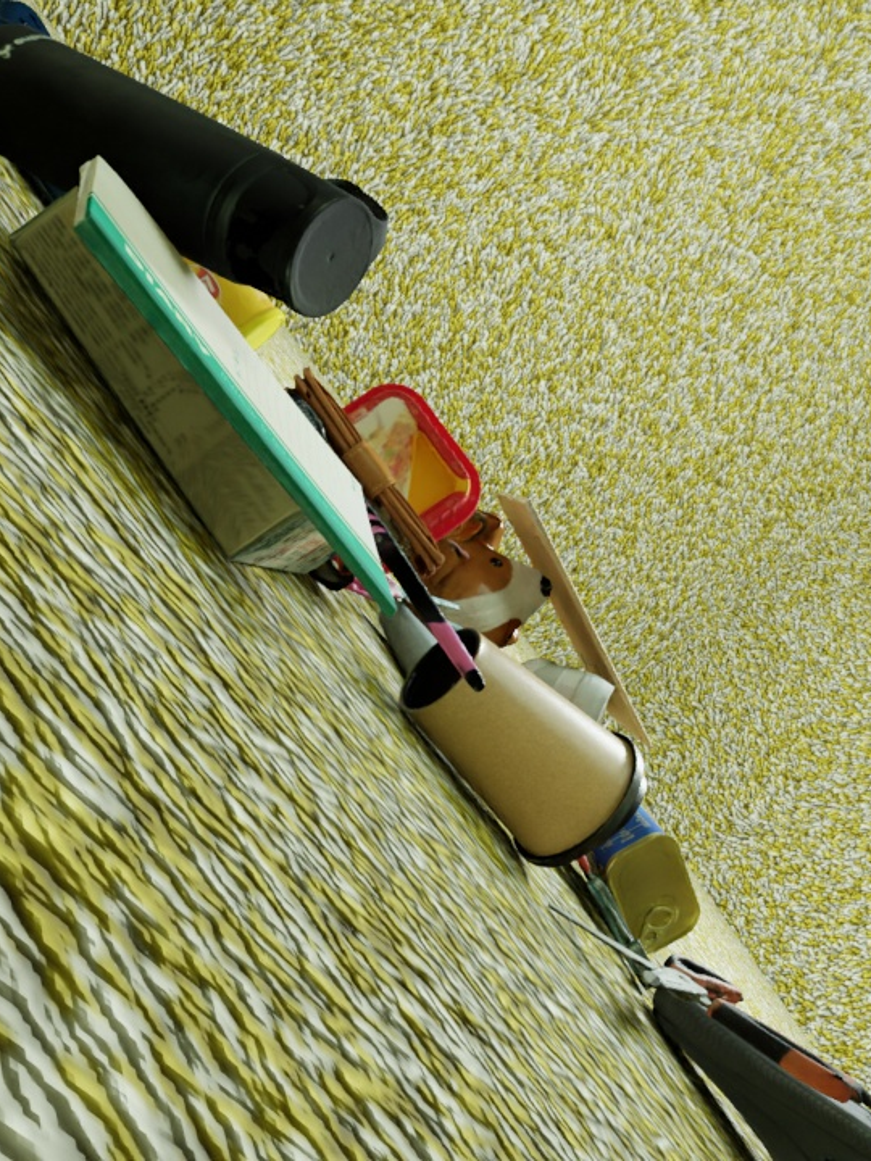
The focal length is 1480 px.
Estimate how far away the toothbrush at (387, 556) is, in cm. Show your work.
Opposite edges: (317, 399), (475, 689)
Physical span across the view: about 17.3 cm
Span in the image = sqrt((475 - 317)^2 + (689 - 399)^2) = 330 px
Distance from the camera = focal length * physical span / span in the image = 1480 * 17.3 / 330 = 77.6 cm
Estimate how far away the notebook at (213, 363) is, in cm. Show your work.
Opposite edges: (82, 186), (396, 590)
Physical span across the view: about 22.7 cm
Span in the image = sqrt((396 - 82)^2 + (590 - 186)^2) = 512 px
Distance from the camera = focal length * physical span / span in the image = 1480 * 22.7 / 512 = 65.6 cm
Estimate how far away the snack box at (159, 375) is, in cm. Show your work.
Opposite edges: (61, 199), (322, 563)
Physical span across the view: about 22.3 cm
Span in the image = sqrt((322 - 61)^2 + (563 - 199)^2) = 448 px
Distance from the camera = focal length * physical span / span in the image = 1480 * 22.3 / 448 = 73.7 cm
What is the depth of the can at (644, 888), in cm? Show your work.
Opposite edges: (621, 828), (684, 937)
Physical span across the view: about 8.9 cm
Span in the image = sqrt((684 - 621)^2 + (937 - 828)^2) = 126 px
Distance from the camera = focal length * physical span / span in the image = 1480 * 8.9 / 126 = 104.5 cm
